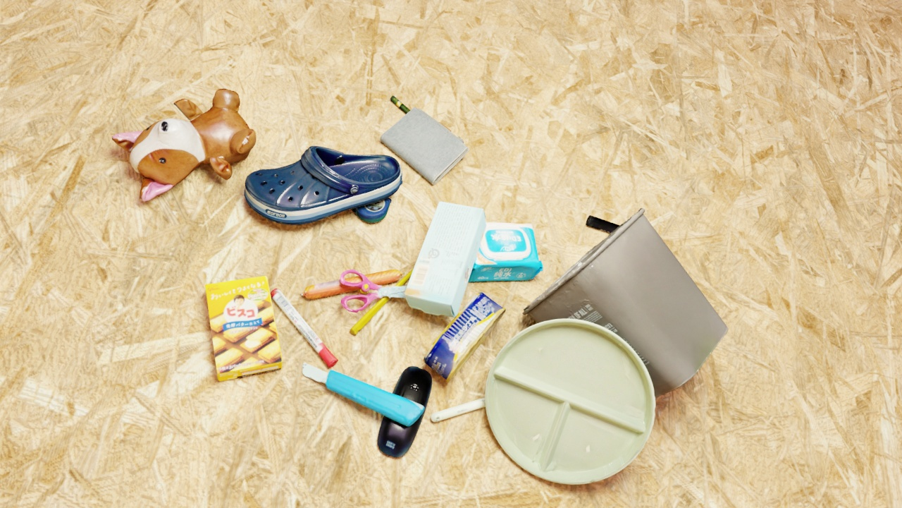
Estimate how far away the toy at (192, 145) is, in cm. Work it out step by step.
Edge pixels: (140, 194), (256, 138)
Real span ≈ 20.1 cm
Span in the image = √((256 - 140)² + (194 - 138)²) = 129 px
Focal length ≈ 650 px
Distance = focal length · real span / span in the image = 650 · 20.1 / 129 = 101.3 cm
